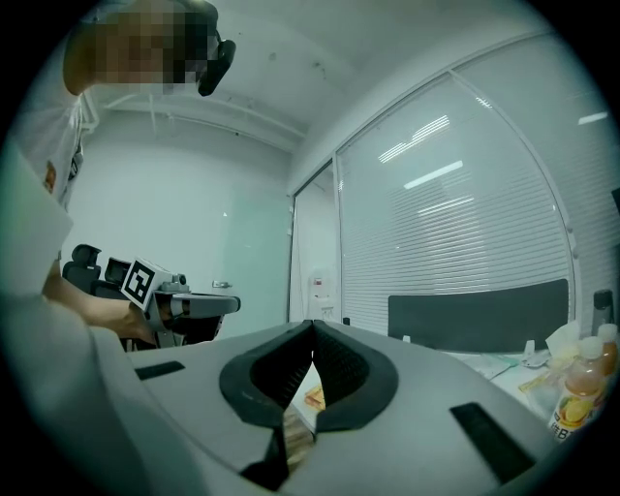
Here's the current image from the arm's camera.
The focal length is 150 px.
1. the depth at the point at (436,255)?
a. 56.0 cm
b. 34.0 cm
a
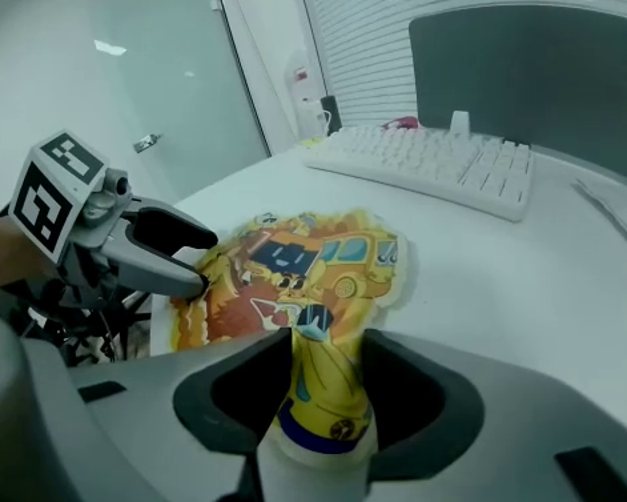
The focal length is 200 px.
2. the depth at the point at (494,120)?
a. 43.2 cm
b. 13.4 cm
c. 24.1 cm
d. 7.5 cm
c
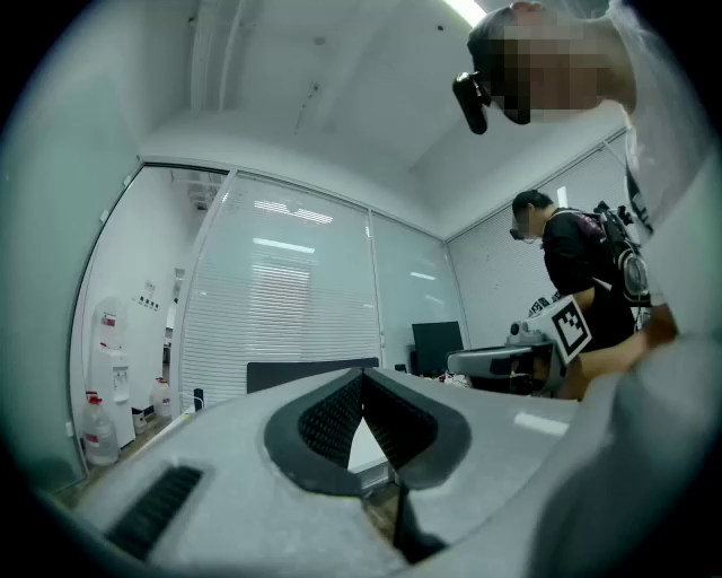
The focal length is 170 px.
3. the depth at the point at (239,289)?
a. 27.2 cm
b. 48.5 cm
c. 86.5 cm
c
